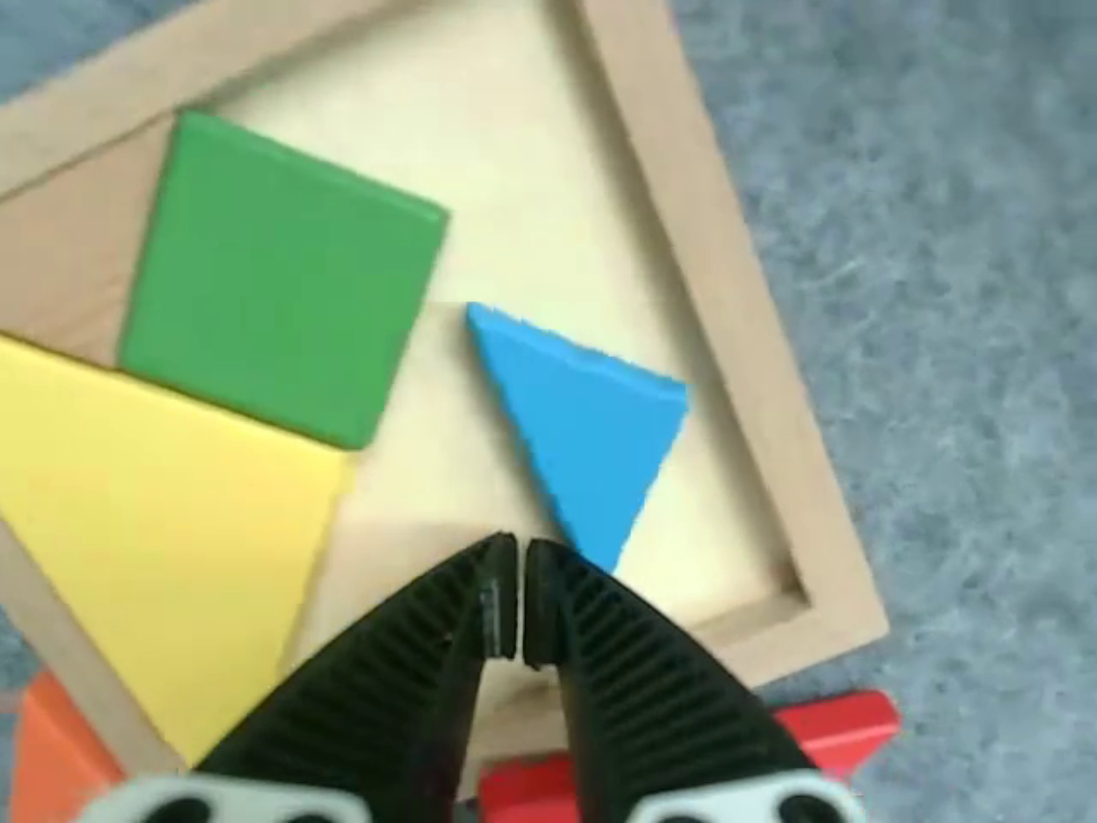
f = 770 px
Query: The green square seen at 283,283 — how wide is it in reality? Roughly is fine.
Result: 0.04 m
